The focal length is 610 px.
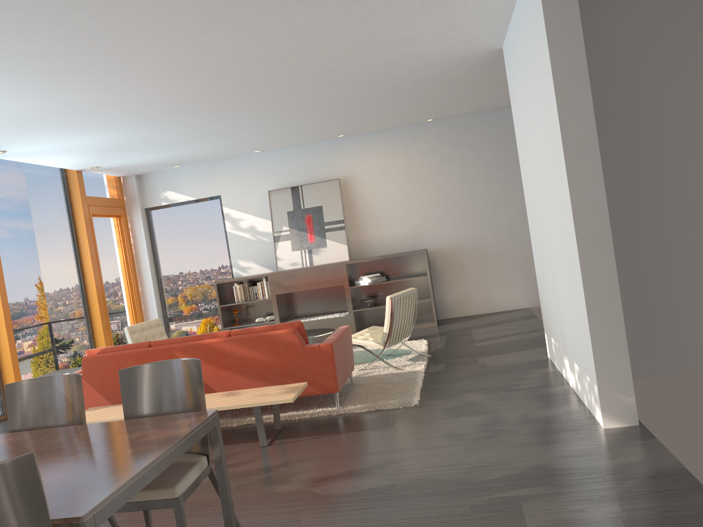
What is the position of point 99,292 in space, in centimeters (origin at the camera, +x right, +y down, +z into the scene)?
(-382, 44, 926)

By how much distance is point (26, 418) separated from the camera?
3.44m

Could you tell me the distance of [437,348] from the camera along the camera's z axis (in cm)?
752

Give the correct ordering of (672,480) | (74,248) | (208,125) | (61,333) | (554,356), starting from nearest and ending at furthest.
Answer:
(672,480) → (554,356) → (208,125) → (61,333) → (74,248)

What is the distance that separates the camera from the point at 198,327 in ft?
34.6

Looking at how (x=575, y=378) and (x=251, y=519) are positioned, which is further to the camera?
(x=575, y=378)

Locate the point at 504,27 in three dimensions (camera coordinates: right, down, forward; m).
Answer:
(1.37, -2.12, 5.45)

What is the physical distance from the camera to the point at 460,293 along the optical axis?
32.0 ft

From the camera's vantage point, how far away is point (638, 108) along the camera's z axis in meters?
4.80

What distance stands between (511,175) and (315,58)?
494cm

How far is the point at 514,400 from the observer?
193 inches

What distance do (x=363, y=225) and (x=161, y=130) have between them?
3702 millimetres

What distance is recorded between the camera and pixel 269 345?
5237 millimetres

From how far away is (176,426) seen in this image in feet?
9.61

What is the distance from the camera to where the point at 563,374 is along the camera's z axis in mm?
5373

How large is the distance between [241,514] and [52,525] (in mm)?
1647

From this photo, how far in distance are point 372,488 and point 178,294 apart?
303 inches

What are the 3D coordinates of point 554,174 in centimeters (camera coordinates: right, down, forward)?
(145, -64, 435)

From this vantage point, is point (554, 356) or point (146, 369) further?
point (554, 356)

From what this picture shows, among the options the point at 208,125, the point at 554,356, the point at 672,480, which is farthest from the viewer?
the point at 208,125

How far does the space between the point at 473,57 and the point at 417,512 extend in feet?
15.4

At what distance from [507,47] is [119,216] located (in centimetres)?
713

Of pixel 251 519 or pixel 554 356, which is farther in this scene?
pixel 554 356
